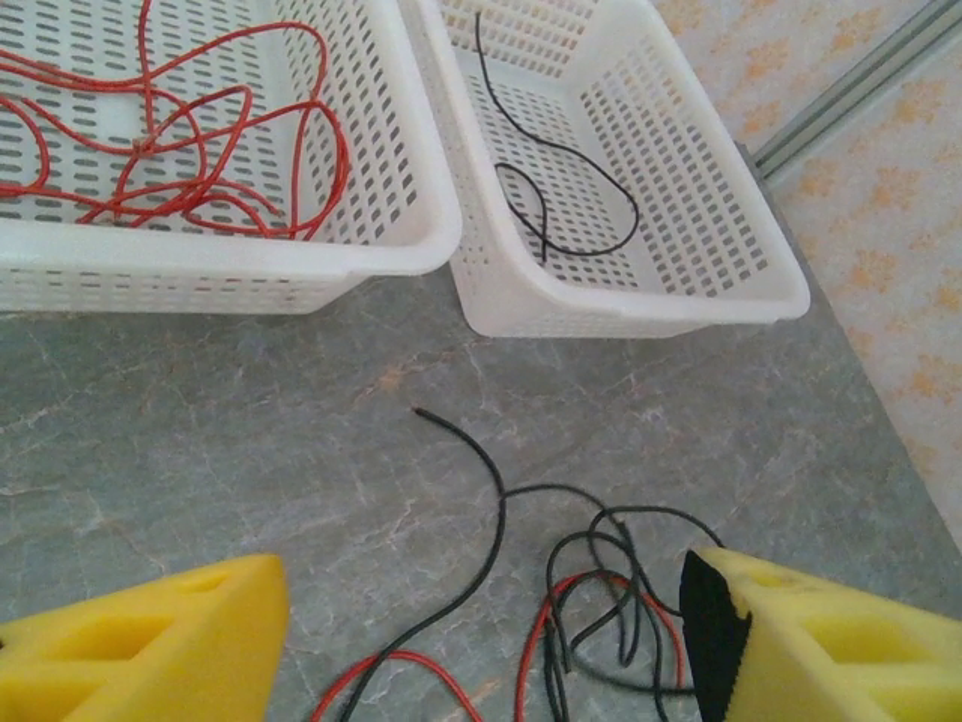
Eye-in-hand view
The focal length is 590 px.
Q1. Say whether the basket at (396, 224) is left of the gripper. True or false?
A1. True.

Q2. What advance is still needed to bring the fingertips level with the basket at (396, 224) (m)? Leave out the unit.
A2. 0.22

